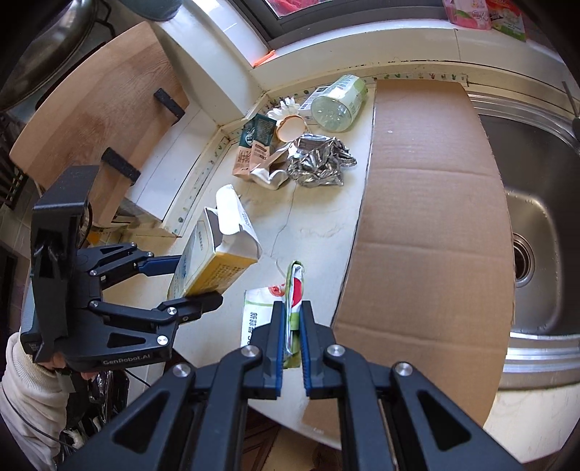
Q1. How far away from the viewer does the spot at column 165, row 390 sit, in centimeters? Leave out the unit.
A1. 4.9

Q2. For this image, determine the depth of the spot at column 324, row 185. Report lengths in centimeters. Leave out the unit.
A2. 27.0

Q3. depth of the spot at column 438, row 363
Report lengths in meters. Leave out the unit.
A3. 0.128

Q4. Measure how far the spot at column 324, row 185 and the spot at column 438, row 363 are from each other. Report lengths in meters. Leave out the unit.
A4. 0.233

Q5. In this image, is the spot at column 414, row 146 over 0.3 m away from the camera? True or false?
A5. False.

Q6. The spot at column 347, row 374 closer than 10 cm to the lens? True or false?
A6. True.

